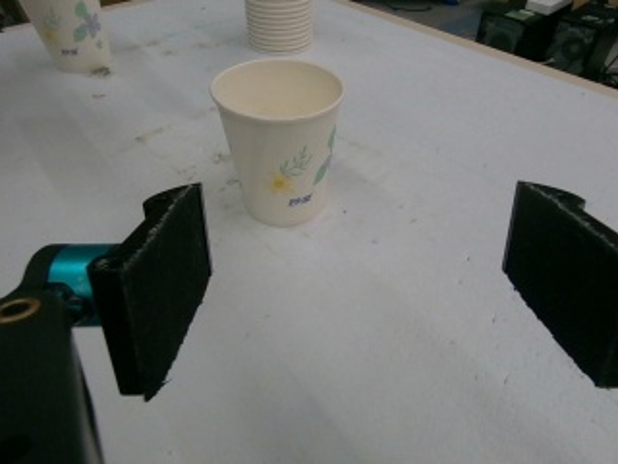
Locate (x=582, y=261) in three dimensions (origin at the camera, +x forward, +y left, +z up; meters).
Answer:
(0.078, -0.053, -0.006)

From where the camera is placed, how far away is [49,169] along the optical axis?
1.017 feet

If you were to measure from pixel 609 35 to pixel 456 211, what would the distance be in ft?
5.526

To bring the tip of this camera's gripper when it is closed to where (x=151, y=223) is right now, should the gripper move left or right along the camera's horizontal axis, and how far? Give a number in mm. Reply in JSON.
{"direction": "left", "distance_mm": 45}

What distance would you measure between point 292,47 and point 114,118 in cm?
20.3

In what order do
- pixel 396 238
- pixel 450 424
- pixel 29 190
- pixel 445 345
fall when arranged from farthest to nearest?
pixel 29 190 > pixel 396 238 > pixel 445 345 > pixel 450 424

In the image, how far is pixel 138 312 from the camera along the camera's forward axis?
0.245ft

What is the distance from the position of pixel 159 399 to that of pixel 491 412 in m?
0.147

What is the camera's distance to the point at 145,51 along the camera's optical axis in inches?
18.19

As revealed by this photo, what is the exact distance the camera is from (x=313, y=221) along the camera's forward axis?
26.8cm

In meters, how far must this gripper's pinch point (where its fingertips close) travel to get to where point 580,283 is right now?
0.052

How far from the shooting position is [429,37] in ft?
1.611

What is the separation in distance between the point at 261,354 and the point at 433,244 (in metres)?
0.122

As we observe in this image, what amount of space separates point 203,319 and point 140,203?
4.23 inches

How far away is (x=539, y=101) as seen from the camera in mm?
380

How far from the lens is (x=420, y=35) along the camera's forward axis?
19.45 inches

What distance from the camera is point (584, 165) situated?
0.311 m

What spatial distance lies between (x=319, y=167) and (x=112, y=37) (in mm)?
388

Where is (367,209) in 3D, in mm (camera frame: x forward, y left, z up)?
(275, -39, 15)

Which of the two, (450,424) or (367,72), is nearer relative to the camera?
(450,424)

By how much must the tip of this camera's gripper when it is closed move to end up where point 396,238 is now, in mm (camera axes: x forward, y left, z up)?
(144, -41, 2)

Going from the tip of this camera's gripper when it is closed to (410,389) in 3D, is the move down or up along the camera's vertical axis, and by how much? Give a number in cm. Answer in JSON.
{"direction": "down", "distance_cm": 6.5}

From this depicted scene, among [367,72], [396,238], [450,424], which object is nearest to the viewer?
[450,424]

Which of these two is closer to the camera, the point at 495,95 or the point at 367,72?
the point at 495,95

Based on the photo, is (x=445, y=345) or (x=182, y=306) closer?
(x=182, y=306)

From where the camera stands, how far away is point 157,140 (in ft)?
1.104

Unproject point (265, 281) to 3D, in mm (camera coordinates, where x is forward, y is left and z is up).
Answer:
(235, 24, -27)
